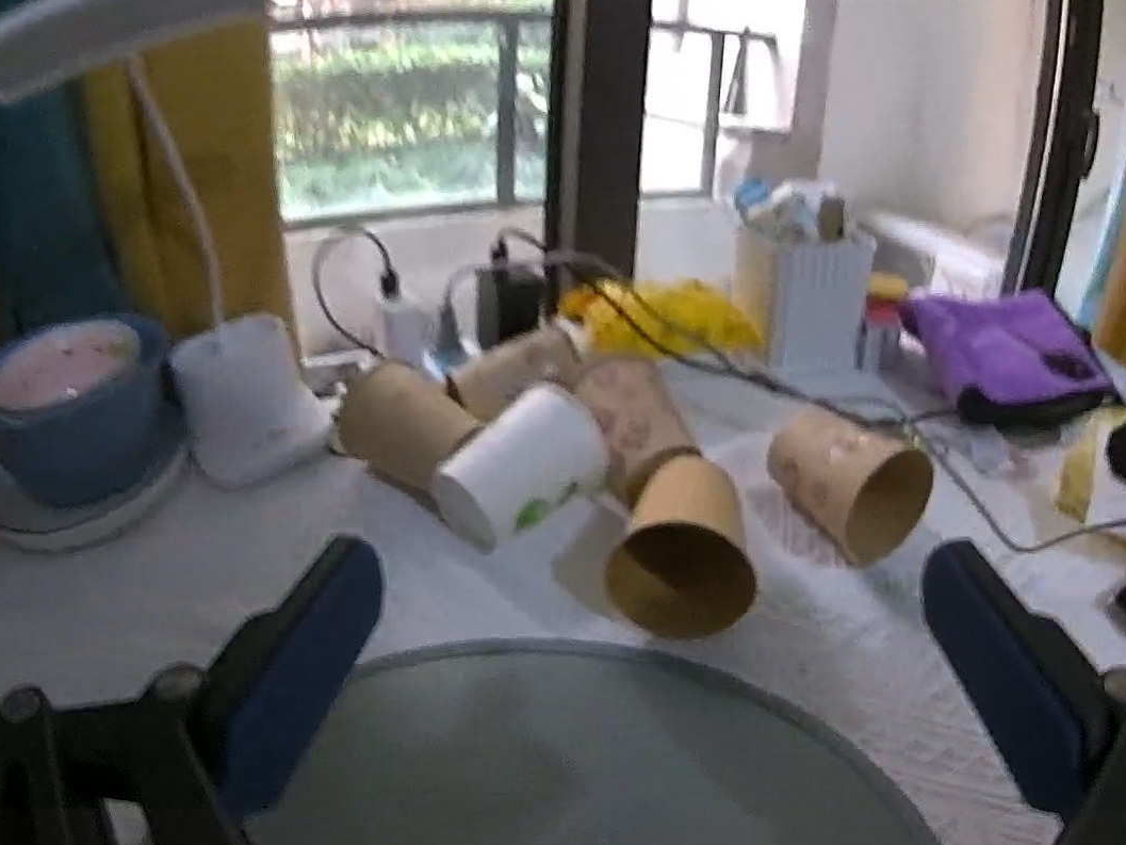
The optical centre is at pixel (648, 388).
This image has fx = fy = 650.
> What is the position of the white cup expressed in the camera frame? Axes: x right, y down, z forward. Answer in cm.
(-6.6, 5.8, 33.6)
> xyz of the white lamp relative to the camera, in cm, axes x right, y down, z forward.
(-27.6, 2.5, 38.1)
